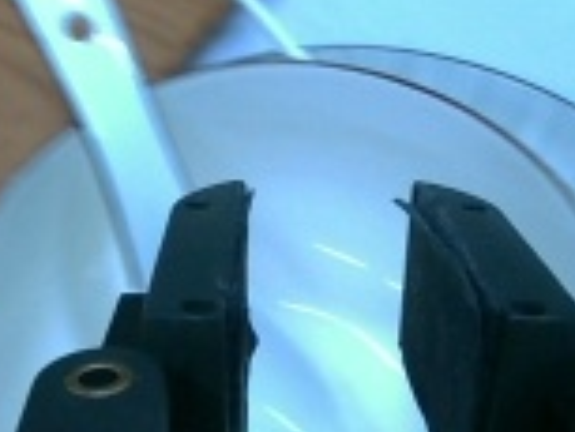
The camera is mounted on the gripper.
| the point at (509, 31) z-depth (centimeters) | 28.0 |
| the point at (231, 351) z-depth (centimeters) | 7.7 |
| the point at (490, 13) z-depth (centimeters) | 28.4 |
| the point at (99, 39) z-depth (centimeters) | 15.4 |
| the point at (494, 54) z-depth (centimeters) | 27.3 |
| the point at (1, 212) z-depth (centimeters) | 14.5 |
